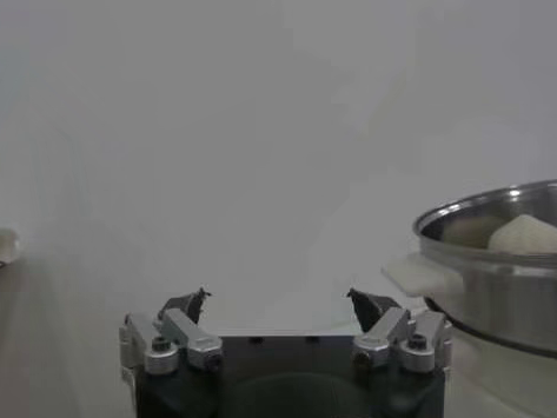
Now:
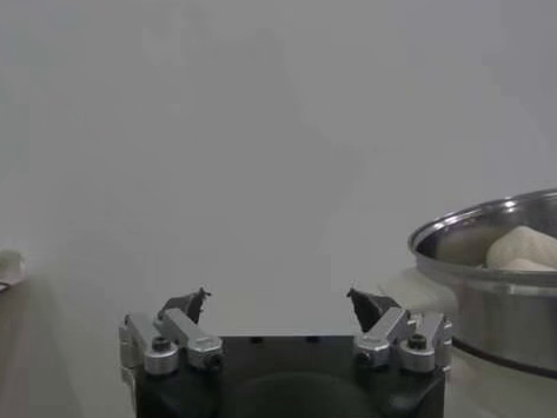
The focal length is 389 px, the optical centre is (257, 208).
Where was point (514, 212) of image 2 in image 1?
[517, 201]
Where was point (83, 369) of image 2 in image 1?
[76, 350]
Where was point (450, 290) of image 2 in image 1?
[455, 272]
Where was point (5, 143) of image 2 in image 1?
[2, 119]
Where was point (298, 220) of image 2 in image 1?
[298, 207]
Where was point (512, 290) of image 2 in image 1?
[518, 272]
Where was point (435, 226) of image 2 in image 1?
[439, 212]
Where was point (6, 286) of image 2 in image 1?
[1, 264]
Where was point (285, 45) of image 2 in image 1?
[291, 28]
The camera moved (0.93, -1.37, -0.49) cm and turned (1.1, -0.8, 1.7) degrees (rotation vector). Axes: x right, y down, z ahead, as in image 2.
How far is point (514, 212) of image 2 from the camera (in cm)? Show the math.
Same point in image 1: (517, 201)
Lens distortion: small
Without the rotation = (517, 201) rotated by (-1.1, 0.8, -1.7) degrees = (525, 201)
Disparity in x = 525 - 514 = 11 px
Pixels from centre = 525 - 257 = 268 px
Depth = (focal length * move right - pixels from centre * move ahead) / disparity = (389 * 0.93 - 268 * (-0.49)) / 11 = (361.77 - (-131.32)) / 11 = 493.09 / 11 = 44.8 cm
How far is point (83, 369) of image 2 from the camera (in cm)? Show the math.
Same point in image 1: (76, 350)
Lens distortion: small
Without the rotation = (76, 350) rotated by (-1.1, 0.8, -1.7) degrees = (86, 363)
Disparity in y = 363 - 369 = -6 px, too small to triangulate
Depth: about 73.7 cm
